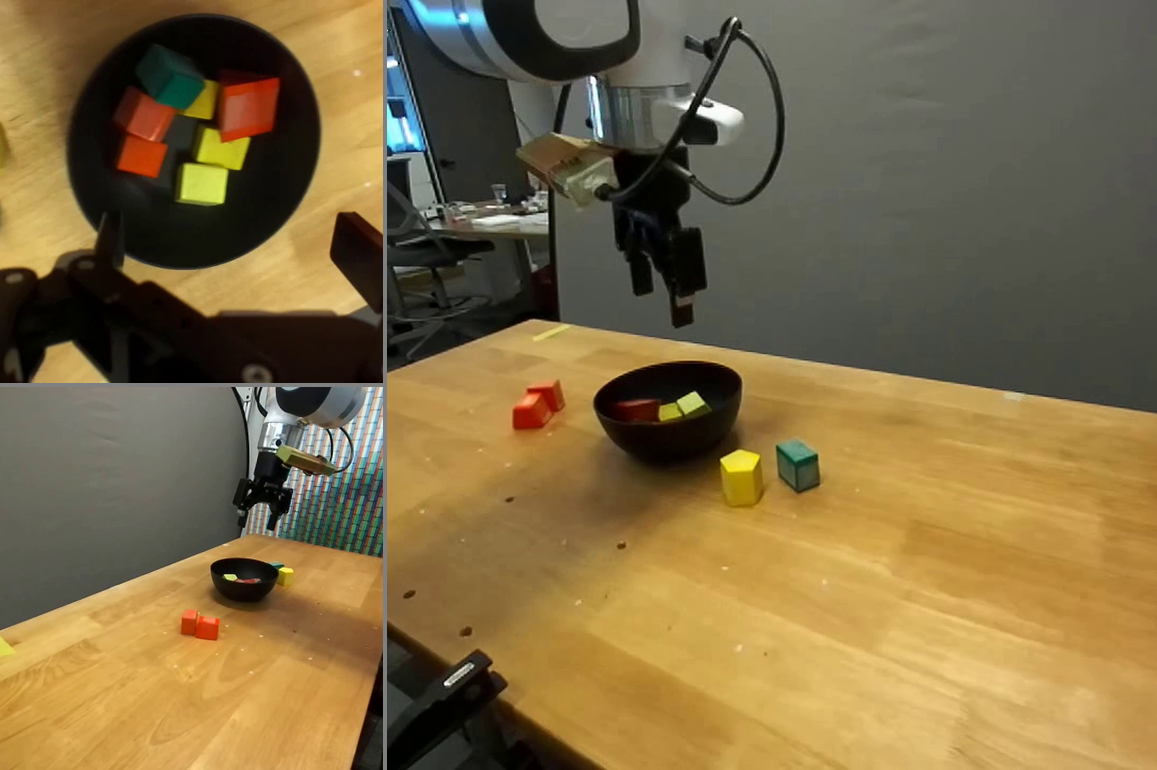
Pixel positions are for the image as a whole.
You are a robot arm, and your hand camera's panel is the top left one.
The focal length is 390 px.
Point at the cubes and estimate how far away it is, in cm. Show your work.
Location: (223, 149)
Endpoints: (196, 143), (245, 155)
Apparent span = sqrt((245 - 196)^2 + (155 - 143)^2) = 50 px
True span: about 3.9 cm
Distance = focal length * true span / apparent span = 390 * 3.9 / 50 = 30.4 cm
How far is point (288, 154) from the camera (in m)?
0.280
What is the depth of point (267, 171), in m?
0.295
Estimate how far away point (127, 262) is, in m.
0.350
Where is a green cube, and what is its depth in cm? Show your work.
Location: (170, 76)
Endpoints: (142, 58), (196, 97)
Apparent span = sqrt((196 - 142)^2 + (97 - 58)^2) = 67 px
True span: about 4.4 cm
Distance = focal length * true span / apparent span = 390 * 4.4 / 67 = 25.6 cm
